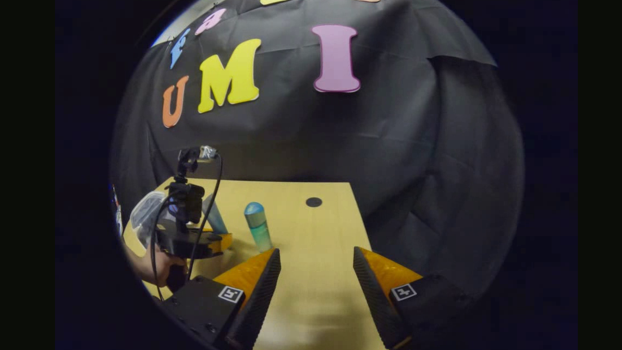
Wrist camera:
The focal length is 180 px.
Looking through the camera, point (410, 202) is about 78 cm away.
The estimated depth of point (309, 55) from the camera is 53 cm.
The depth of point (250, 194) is 67 cm.
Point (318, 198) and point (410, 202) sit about 49 cm from each other.
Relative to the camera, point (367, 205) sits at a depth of 81 cm.
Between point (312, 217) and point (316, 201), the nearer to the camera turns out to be point (312, 217).
